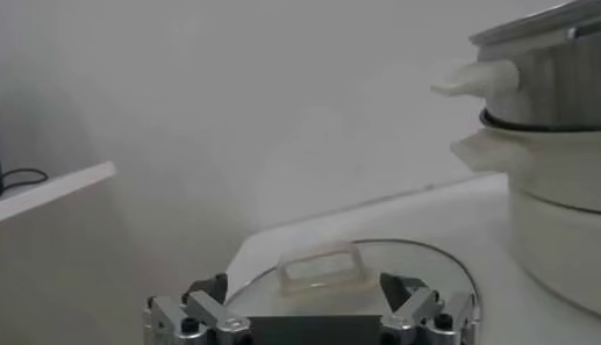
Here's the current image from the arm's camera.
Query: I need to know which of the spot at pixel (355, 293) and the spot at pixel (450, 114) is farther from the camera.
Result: spot at pixel (450, 114)
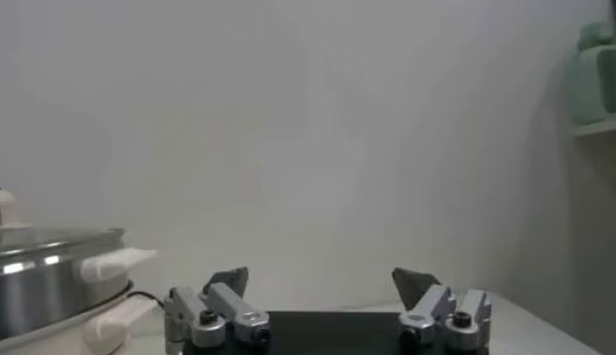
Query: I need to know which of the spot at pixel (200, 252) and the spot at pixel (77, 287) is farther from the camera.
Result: spot at pixel (200, 252)
